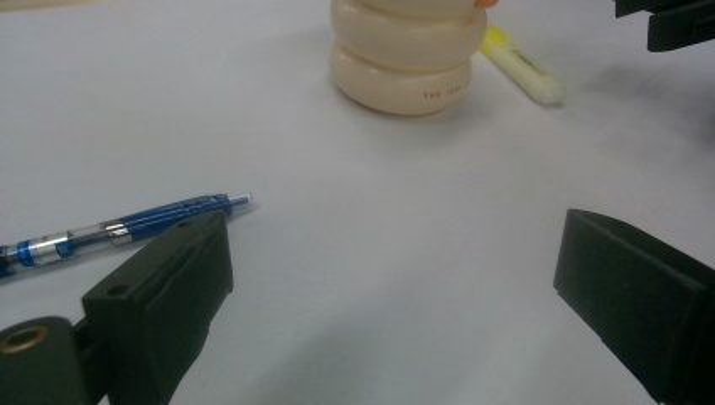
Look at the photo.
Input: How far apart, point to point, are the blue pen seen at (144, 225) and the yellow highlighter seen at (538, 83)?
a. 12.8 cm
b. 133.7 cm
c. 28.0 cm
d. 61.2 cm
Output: c
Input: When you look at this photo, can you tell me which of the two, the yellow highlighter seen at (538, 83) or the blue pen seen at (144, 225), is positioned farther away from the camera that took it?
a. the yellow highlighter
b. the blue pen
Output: a
